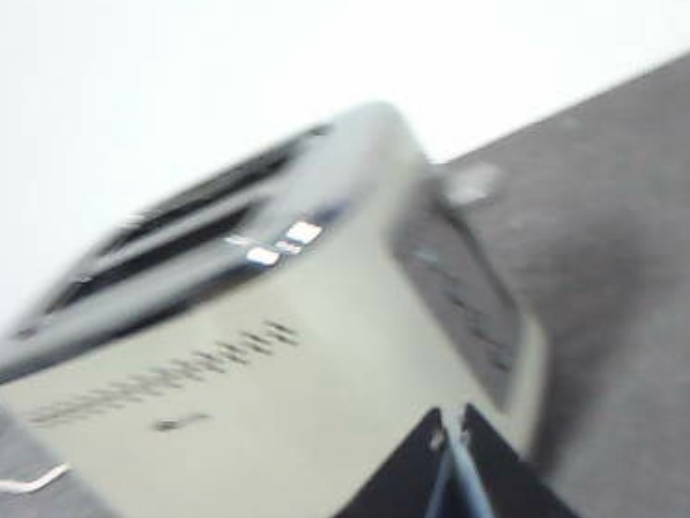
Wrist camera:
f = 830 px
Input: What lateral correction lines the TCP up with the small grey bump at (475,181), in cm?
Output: right 1.1 cm
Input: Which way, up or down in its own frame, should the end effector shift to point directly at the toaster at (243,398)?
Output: down
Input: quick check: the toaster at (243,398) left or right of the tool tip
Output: left
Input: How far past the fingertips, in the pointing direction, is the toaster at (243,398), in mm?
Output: 223 mm
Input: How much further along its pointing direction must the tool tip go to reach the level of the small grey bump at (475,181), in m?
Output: 0.286 m
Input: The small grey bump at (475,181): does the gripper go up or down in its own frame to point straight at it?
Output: down
